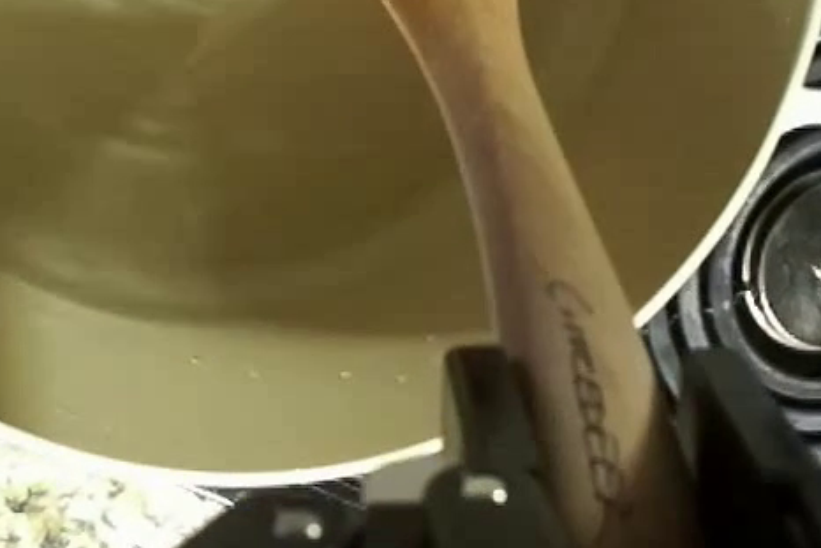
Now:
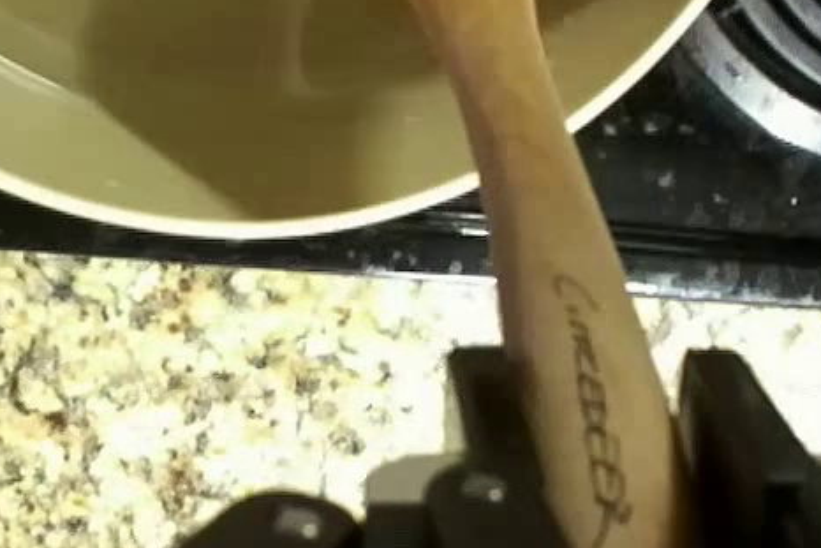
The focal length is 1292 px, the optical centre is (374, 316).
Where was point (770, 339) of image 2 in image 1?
out of view
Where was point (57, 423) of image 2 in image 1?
out of view
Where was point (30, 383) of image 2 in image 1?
out of view
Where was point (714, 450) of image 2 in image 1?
on the gripper
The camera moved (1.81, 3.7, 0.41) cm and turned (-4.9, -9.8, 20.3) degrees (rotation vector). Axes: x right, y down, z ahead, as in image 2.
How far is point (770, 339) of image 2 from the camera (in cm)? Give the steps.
In image 1: out of view, so can't triangulate
Estimated depth ≈ 50.2 cm
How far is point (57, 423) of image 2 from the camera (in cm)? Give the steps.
In image 1: out of view, so can't triangulate
Estimated depth ≈ 46.3 cm
